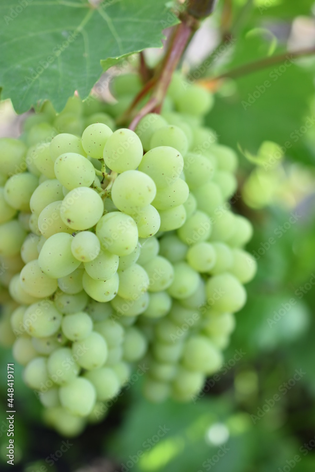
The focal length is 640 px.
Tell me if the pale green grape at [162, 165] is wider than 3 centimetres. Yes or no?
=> no
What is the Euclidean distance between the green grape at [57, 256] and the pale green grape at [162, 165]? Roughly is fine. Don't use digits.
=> five centimetres
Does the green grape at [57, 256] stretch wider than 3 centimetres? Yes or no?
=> no
